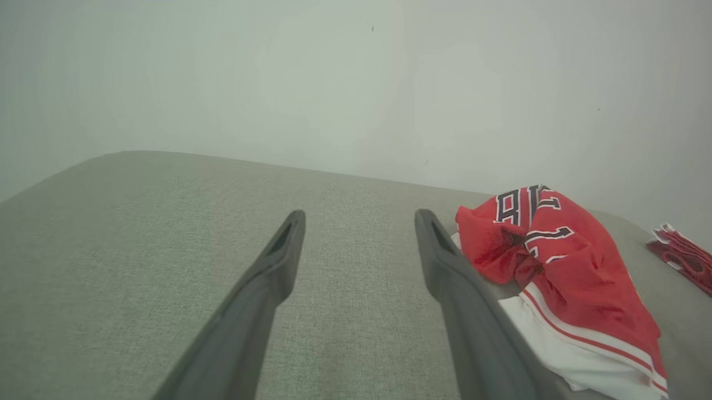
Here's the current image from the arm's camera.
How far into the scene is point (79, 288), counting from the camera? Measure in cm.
19.8 cm

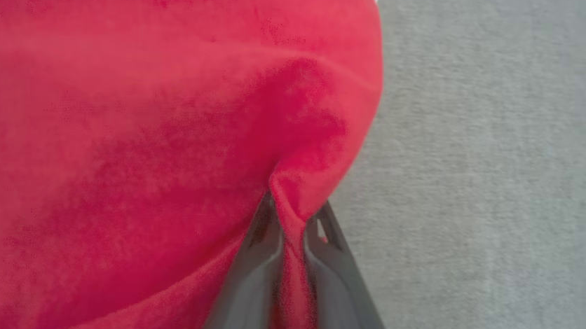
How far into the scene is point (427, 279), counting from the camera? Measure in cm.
11.6 cm

